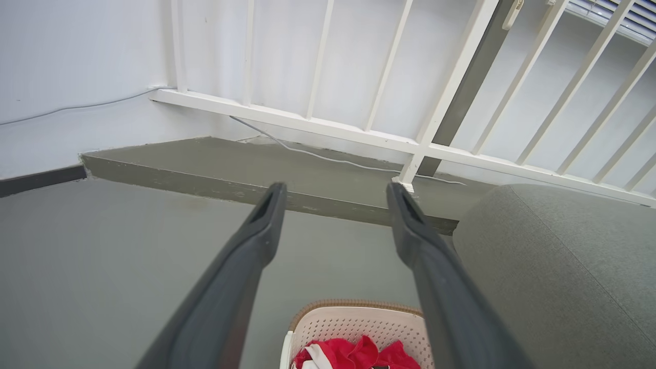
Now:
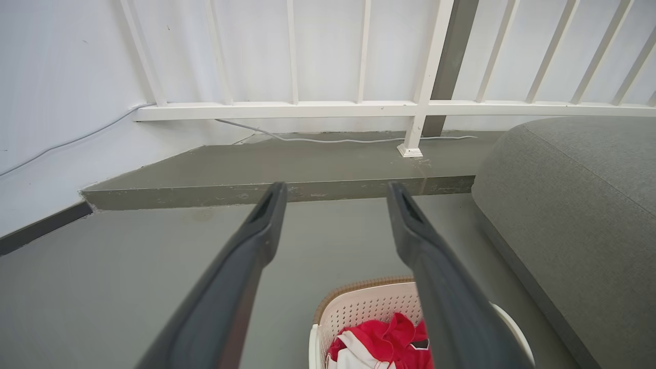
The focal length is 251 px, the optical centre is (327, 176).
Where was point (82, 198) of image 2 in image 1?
[80, 161]
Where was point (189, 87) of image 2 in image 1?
[210, 80]
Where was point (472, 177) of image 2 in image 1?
[456, 222]
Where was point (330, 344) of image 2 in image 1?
[297, 353]
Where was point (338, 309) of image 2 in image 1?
[312, 321]
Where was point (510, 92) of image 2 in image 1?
[504, 150]
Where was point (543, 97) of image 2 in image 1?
[532, 162]
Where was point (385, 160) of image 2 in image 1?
[378, 188]
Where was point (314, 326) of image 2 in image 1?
[289, 332]
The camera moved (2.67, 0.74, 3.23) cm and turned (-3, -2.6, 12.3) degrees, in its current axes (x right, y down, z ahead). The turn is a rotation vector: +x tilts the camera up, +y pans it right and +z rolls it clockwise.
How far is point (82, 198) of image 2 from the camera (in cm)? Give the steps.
Match in image 1: (80, 161)
Lens distortion: too large to triangulate
Depth by eye ≈ 66.7 cm
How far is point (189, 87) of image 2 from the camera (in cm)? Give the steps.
Match in image 1: (210, 80)
Lens distortion: small
Corrected for the turn = (210, 80) rotated by (3, 2.6, -12.3) degrees = (203, 93)
Shift in x = 203 − 189 = 14 px
Pixels from centre = 203 − 327 = -124 px
Depth = (focal length × move right − pixels from centre × move ahead) ÷ shift = (251 × 2.67 − (-124) × 3.23) ÷ 14 = (670.17 − (-400.52)) ÷ 14 = 1070.69 ÷ 14 = 76.5 cm
